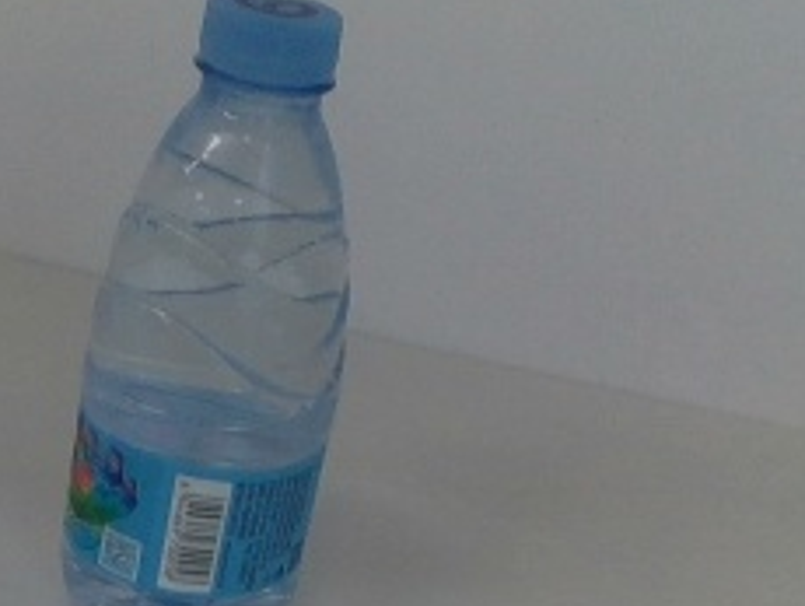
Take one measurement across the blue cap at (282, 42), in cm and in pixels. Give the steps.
Real size ≈ 3.0 cm
Edge pixels: (206, 27), (336, 53)
Apparent size = √((336 − 206)² + (53 − 27)²) = 133 px
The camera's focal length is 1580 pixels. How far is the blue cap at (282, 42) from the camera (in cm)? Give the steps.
Distance = focal length × real size / apparent size = 1580 × 3.0 / 133 = 35.6 cm
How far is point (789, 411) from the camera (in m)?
0.631
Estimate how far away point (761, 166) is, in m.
0.586
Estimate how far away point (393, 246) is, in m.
0.620
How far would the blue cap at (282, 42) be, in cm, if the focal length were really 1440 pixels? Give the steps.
Distance = focal length × real size / apparent size = 1440 × 3.0 / 133 = 32.5 cm
